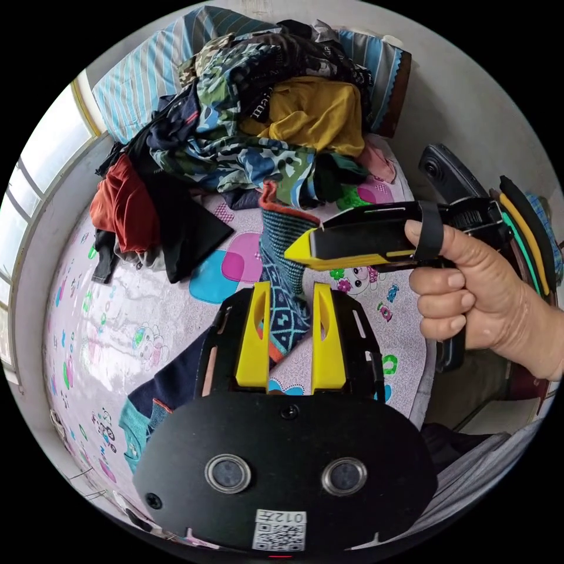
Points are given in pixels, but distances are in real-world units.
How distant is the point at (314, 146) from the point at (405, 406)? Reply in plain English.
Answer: Around 64.0cm.
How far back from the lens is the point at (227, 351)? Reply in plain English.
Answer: Close to 7.4cm.
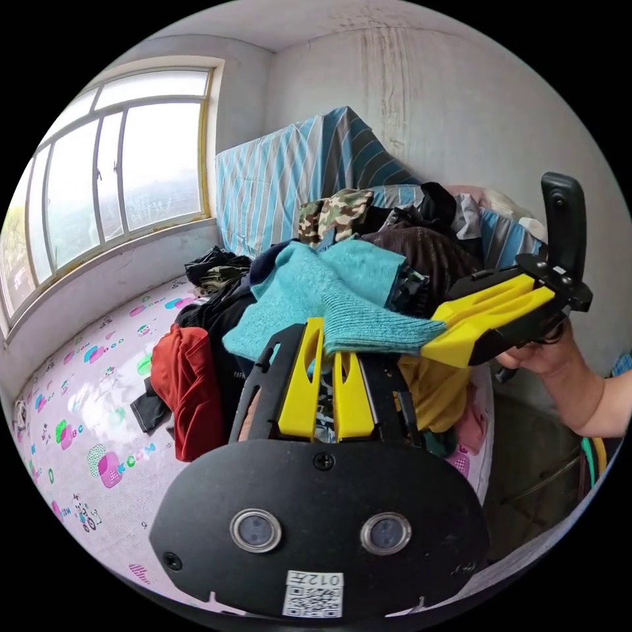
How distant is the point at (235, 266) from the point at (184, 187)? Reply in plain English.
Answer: Around 118.0cm.
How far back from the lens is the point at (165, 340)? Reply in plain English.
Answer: Close to 46.4cm.
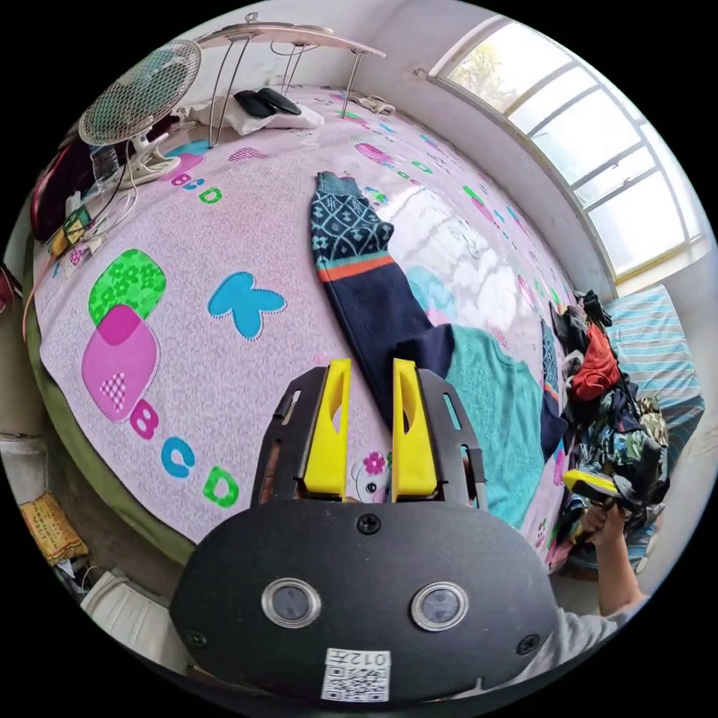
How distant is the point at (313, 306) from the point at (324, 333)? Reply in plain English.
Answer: Around 4.2cm.
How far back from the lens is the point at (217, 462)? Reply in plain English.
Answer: Close to 18.7cm.
